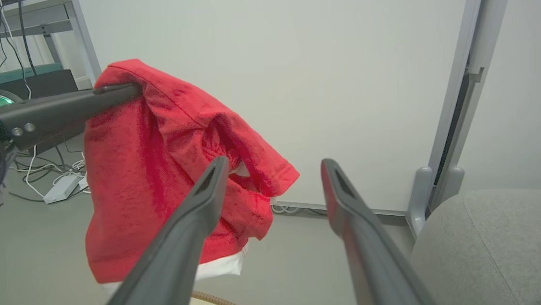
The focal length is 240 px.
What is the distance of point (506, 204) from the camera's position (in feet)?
1.079

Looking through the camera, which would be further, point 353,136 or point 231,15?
point 353,136

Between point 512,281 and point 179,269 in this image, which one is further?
point 512,281

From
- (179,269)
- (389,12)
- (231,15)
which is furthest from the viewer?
(231,15)

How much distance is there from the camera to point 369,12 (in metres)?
0.491

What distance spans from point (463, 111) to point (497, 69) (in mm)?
109

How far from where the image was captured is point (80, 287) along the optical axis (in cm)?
64.5

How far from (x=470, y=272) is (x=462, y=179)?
434 mm

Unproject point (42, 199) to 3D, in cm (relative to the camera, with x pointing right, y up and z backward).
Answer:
(-103.5, -21.1, -104.9)

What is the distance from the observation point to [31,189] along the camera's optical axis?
1.130 meters

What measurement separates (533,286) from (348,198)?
31.4cm

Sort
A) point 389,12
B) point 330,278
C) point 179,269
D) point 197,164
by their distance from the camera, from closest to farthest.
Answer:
point 179,269 < point 197,164 < point 389,12 < point 330,278

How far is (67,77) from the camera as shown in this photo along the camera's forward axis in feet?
4.991

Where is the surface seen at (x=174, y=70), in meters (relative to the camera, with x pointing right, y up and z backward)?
(-0.267, 0.228, -0.657)

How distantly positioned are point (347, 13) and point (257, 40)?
0.696 ft

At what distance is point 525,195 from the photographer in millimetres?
340

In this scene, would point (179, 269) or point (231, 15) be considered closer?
point (179, 269)

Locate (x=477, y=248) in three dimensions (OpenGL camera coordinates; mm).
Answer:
(274, -127, -293)

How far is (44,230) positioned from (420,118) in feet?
4.286

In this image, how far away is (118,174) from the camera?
0.553 ft

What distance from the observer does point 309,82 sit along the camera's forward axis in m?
0.588

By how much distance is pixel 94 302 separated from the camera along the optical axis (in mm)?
604

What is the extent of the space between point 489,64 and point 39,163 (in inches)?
80.45
